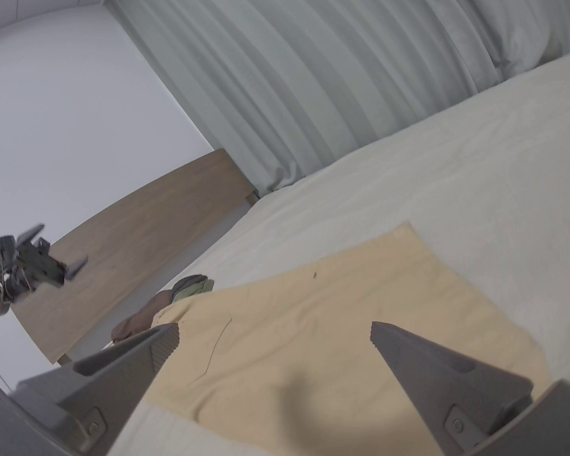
Input: For this image, determine the depth of pixel (190, 231). Measure in m. Answer in a sentence.
Output: As far as I can tell, pixel (190, 231) is 1.074 meters from the camera.
Input: please estimate depth for pixel (277, 253)
Measure in m. Tell me briefly.
Output: The camera depth at pixel (277, 253) is 0.467 meters.
Input: what's the real distance pixel (277, 253) to pixel (190, 231)
Measure in m. Tell me briefly.
Output: As the crow flies, pixel (277, 253) to pixel (190, 231) is 0.788 meters.
Input: Estimate the camera's range to pixel (195, 258). Measure in m. Tell me briefly.
Output: Pixel (195, 258) is at a depth of 1.057 meters.
Input: Not the pixel distance, the real one: how far is pixel (410, 132) from pixel (311, 229), in m? Tell me briefly.
Output: Going straight from pixel (410, 132) to pixel (311, 229) covers 0.603 meters.
Input: Depth comparison between pixel (182, 199) and pixel (236, 267): which is farther? Tell me briefly.
Output: For pixel (182, 199) versus pixel (236, 267), the deeper object is pixel (182, 199).
